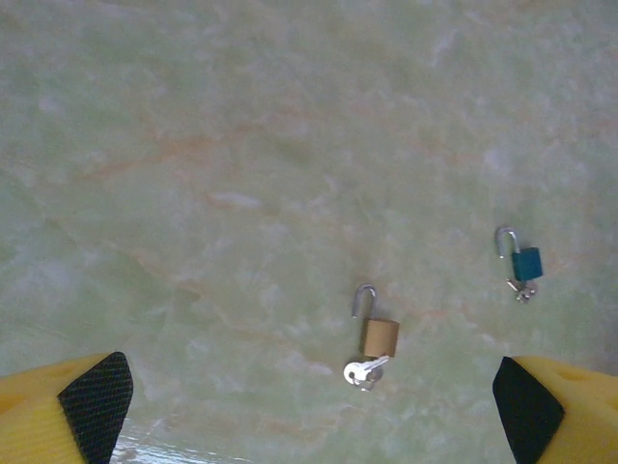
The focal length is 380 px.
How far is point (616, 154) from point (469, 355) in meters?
0.27

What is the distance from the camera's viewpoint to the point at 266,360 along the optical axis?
0.24 meters

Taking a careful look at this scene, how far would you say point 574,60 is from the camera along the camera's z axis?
0.36 meters

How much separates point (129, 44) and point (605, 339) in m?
0.48

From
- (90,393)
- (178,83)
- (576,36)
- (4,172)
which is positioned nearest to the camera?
(90,393)

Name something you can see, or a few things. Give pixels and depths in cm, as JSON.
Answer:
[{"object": "small blue padlock", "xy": [525, 264], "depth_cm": 31.9}, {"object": "silver key", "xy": [361, 371], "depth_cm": 26.1}, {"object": "brass padlock", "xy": [379, 336], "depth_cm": 26.0}]

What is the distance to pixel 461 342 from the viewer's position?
0.30m

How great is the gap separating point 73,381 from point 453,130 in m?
0.30

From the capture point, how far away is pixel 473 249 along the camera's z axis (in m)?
0.31

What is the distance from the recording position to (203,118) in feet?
0.74

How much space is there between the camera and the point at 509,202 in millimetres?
324

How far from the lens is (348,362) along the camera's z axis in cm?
26.1

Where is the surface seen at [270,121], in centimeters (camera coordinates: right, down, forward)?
(-2.4, -7.0, 24.1)

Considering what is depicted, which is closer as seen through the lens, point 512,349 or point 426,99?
point 426,99

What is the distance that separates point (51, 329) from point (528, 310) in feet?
1.17

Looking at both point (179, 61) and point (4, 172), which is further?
point (179, 61)

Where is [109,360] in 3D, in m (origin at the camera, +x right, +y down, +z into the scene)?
(-0.045, 0.029, 0.085)

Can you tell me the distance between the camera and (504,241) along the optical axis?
0.32 m
